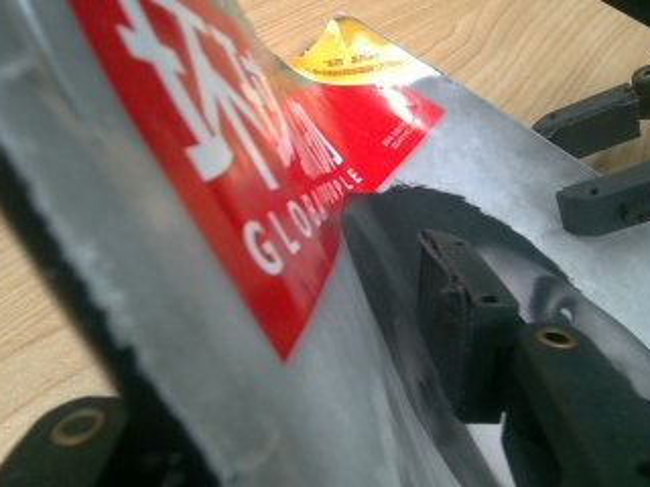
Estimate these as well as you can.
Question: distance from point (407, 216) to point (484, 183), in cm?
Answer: ~4.2 cm.

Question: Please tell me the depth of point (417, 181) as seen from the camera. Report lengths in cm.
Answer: ~17.1 cm.

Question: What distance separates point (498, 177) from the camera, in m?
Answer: ~0.176 m.

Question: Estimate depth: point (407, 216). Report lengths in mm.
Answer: ~156 mm.

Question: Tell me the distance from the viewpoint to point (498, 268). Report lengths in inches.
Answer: ~6.0 in.

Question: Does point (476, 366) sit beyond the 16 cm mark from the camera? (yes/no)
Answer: No.

